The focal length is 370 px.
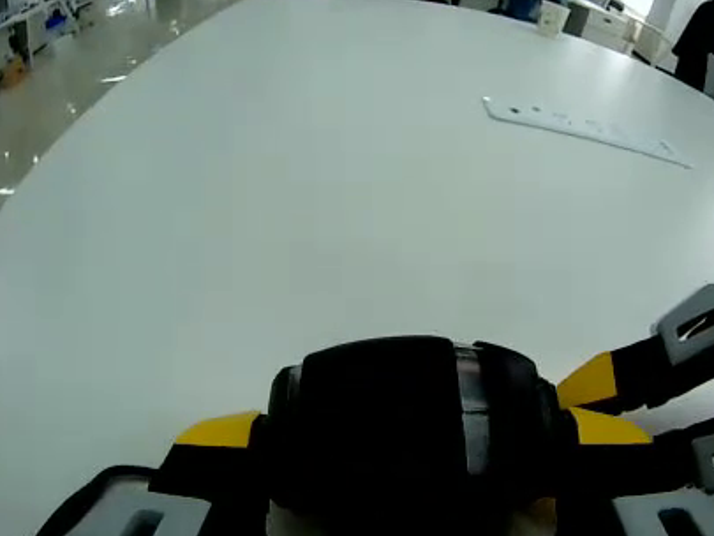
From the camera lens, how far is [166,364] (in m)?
0.166

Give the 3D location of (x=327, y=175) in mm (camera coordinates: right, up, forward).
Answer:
(-23, 66, 260)

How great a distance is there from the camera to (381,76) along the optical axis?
0.381m

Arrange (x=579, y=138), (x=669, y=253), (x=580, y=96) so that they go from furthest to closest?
(x=580, y=96), (x=579, y=138), (x=669, y=253)

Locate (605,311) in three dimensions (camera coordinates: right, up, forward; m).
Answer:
(0.151, -0.030, 0.190)

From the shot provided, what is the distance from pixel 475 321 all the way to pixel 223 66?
0.425 meters

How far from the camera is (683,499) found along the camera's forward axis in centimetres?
4.2

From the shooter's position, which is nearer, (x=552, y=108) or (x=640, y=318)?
(x=640, y=318)

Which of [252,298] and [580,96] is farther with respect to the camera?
[580,96]

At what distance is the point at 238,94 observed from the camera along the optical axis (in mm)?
343

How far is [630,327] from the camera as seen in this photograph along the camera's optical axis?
183 millimetres

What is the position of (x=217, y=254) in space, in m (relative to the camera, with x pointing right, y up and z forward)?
(-0.084, 0.007, 0.211)

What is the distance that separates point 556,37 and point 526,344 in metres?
0.844

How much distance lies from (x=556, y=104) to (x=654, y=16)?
19.506 ft

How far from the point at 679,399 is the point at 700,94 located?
1.193 meters

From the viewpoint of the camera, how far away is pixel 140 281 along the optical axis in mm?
197

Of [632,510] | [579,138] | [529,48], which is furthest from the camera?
[529,48]

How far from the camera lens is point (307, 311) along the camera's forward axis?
0.625ft

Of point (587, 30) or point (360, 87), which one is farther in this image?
point (587, 30)

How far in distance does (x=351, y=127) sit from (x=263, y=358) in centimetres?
21.3

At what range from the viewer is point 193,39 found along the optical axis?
19.04 inches

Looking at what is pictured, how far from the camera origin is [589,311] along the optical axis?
0.626ft

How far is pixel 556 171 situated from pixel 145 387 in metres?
0.340
